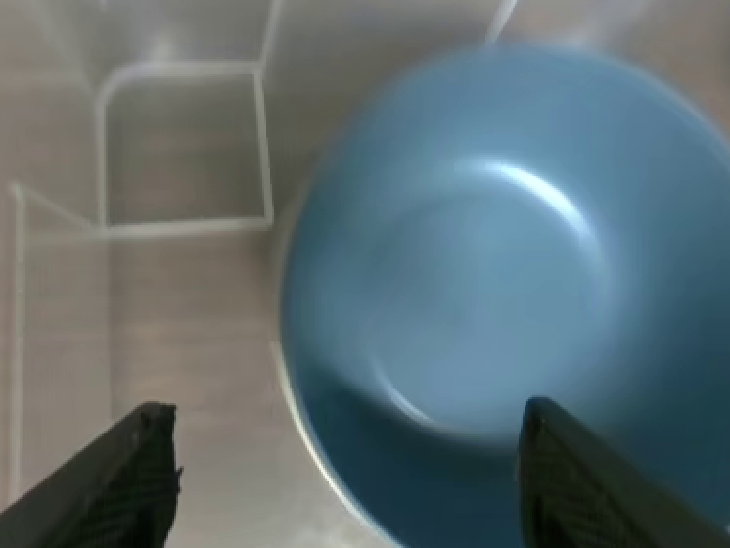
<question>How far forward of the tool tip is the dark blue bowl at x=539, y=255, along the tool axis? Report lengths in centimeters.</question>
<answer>14.9</answer>
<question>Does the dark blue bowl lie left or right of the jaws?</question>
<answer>right</answer>
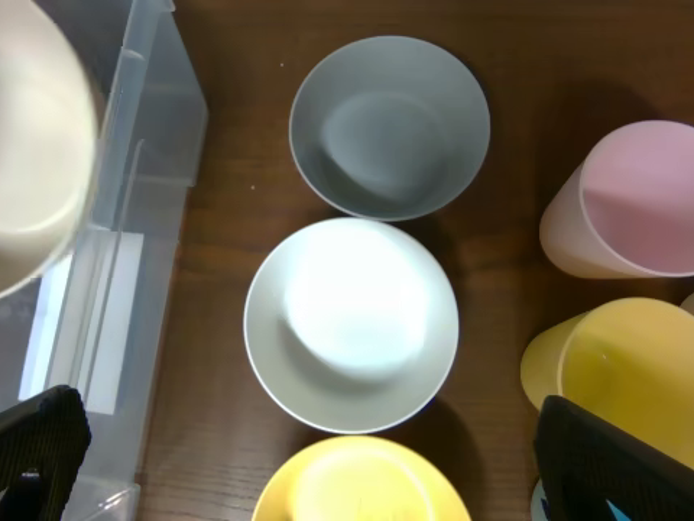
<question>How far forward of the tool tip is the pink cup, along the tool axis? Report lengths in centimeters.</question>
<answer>19.0</answer>
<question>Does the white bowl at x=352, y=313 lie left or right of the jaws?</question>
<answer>right</answer>
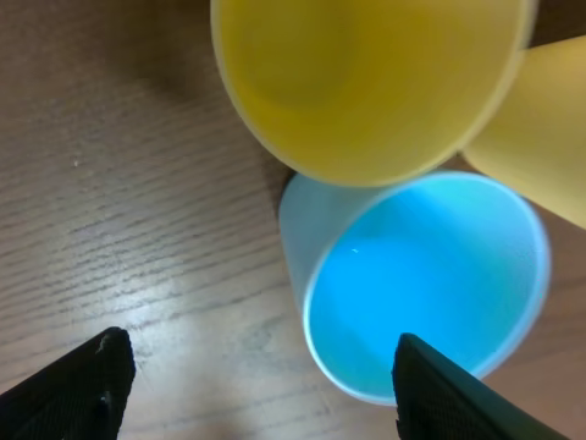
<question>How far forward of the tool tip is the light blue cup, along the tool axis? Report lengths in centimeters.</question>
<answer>7.6</answer>
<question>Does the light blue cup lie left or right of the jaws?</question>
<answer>right</answer>
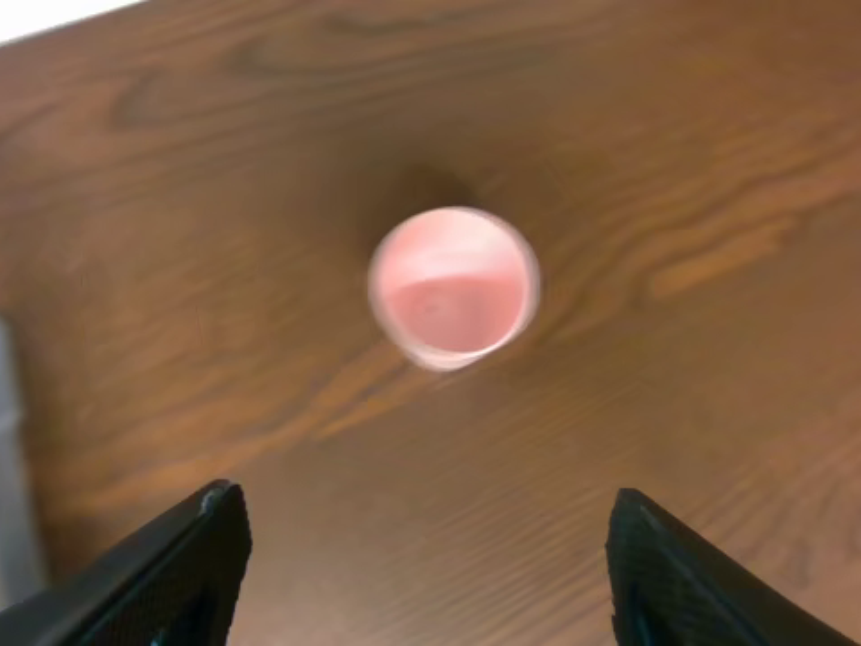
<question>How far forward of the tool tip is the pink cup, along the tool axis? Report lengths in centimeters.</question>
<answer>25.8</answer>
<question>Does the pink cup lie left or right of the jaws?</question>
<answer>right</answer>
